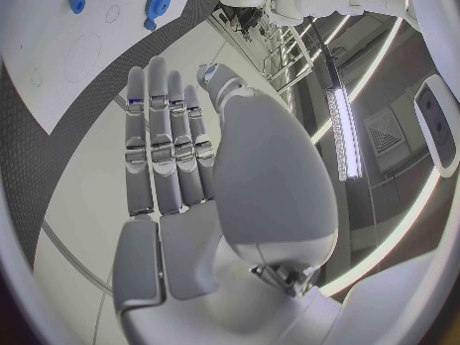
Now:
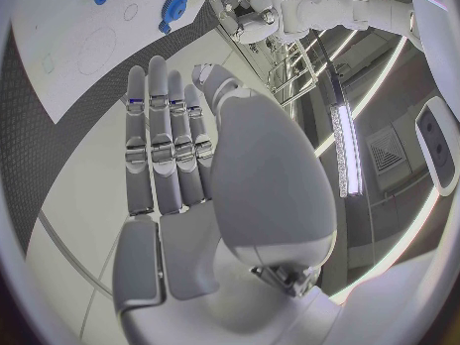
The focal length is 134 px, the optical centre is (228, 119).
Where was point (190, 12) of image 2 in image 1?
[176, 6]
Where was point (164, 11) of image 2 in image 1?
[147, 8]
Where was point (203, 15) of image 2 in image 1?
[191, 7]
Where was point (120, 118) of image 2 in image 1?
[117, 119]
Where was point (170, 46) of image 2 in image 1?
[158, 42]
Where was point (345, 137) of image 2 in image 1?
[342, 121]
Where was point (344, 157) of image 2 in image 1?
[342, 141]
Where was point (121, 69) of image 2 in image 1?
[109, 72]
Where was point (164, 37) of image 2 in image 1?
[150, 34]
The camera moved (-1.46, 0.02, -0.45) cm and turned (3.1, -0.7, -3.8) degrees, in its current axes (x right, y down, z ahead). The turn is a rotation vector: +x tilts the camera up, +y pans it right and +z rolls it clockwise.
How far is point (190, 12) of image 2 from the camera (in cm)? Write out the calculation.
Same point in image 1: (176, 6)
Lens distortion: too large to triangulate
Estimated depth ≈ 29.9 cm
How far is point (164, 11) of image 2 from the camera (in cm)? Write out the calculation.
Same point in image 1: (147, 8)
Lens distortion: too large to triangulate
Estimated depth ≈ 19.2 cm
